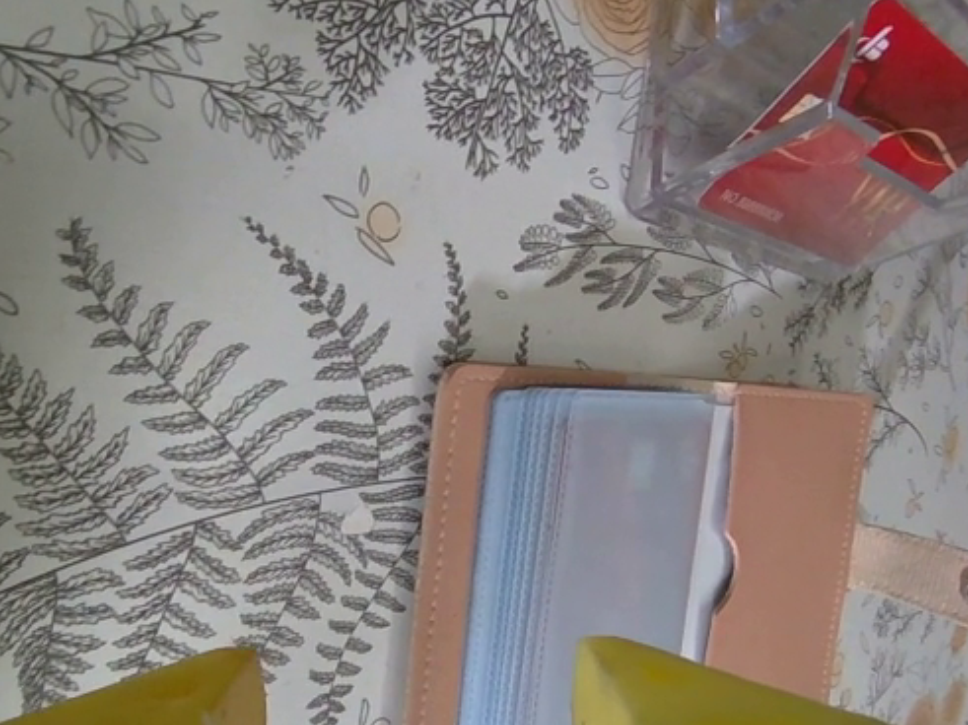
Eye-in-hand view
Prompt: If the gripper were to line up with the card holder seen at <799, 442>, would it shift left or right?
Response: Right.

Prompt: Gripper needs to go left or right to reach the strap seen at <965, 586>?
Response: Right.

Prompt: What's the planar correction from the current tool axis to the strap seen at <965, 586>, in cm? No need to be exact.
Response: Right 16 centimeters, down 7 centimeters.

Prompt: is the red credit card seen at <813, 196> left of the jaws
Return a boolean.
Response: False

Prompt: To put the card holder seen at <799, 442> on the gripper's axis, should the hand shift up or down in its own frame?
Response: Down.

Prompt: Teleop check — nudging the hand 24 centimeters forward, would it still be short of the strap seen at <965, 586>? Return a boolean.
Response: False

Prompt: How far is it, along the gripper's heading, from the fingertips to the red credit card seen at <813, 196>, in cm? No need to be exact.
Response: About 12 centimeters.

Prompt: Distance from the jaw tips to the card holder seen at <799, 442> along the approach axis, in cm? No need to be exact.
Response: About 12 centimeters.

